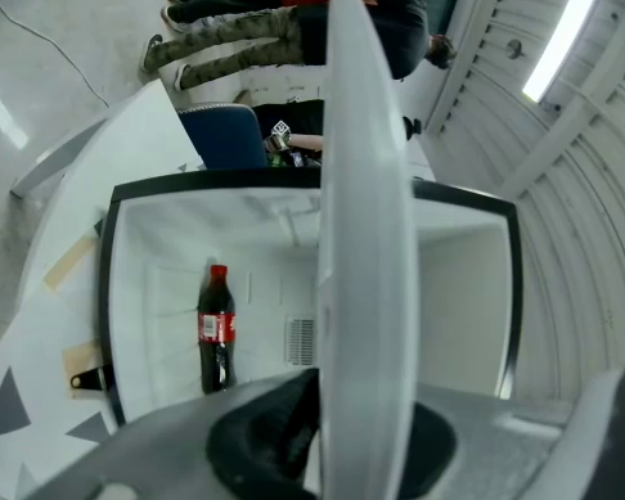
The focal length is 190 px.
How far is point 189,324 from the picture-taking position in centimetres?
29.0

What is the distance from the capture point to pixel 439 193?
0.19 metres

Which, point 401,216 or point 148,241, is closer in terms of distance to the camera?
point 401,216

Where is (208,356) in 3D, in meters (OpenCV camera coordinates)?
(-0.190, 0.189, 0.296)

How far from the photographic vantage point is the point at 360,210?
0.216 feet

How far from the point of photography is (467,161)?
226.9 centimetres

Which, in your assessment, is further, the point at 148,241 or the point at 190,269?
the point at 190,269

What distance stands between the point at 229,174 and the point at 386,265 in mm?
188

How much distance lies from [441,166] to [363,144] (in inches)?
144.00

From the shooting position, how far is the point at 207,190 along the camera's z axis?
18.4cm

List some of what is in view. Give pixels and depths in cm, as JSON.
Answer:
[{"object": "shelf", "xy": [363, 205], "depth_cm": 6.6}, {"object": "cola bottle", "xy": [214, 328], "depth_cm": 30.2}]

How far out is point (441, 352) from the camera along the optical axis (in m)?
0.24

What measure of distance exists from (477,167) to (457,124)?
0.94 m

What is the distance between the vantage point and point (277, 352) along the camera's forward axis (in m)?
0.35

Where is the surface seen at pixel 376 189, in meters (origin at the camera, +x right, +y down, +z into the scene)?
(0.022, -0.021, 0.065)

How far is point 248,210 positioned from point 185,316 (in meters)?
0.22

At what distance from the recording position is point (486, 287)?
7.51 inches

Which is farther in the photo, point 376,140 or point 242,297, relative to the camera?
point 242,297
